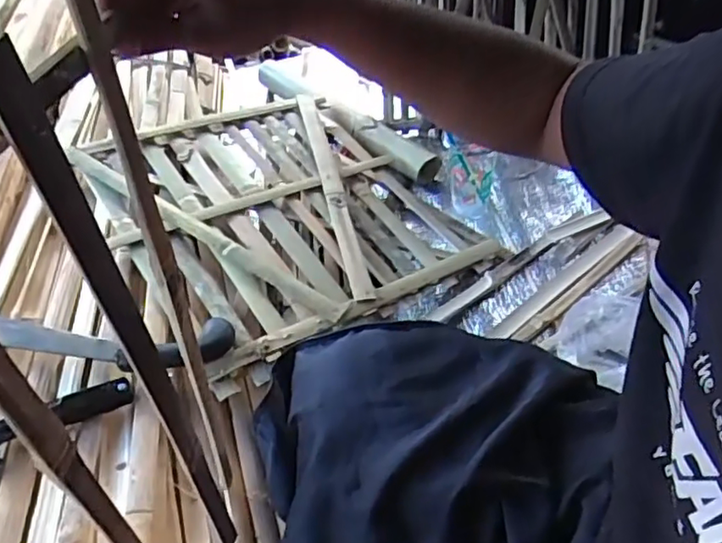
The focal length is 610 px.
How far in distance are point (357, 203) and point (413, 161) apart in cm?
15.8

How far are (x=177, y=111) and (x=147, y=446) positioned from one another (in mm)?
720

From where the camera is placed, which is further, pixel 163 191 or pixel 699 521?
pixel 163 191

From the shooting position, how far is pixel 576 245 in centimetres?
96.0

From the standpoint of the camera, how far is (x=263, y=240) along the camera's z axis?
895 millimetres

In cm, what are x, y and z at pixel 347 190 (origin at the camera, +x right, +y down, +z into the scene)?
(-2.3, -13.4, 100.8)

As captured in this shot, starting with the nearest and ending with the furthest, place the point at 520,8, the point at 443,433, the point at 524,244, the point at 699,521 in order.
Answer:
the point at 699,521 < the point at 443,433 < the point at 524,244 < the point at 520,8

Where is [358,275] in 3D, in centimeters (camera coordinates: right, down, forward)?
(-0.3, 0.5, 86.7)

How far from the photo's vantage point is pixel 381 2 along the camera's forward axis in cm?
42.5

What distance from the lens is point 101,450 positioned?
2.197ft

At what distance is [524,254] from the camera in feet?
3.155

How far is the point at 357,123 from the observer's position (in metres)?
1.168

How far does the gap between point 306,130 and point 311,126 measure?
0.051ft

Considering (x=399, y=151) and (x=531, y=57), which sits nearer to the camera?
(x=531, y=57)

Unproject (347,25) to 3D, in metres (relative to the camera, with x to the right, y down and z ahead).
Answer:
(-0.010, -0.174, 0.428)

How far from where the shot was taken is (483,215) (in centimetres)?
103.4

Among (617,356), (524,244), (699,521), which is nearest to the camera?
(699,521)

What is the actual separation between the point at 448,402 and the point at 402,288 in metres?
0.290

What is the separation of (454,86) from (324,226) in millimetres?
507

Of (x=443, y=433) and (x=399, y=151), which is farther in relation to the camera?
(x=399, y=151)

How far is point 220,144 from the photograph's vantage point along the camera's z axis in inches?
41.15

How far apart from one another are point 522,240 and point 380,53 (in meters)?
0.599

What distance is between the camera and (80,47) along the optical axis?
1.033 ft
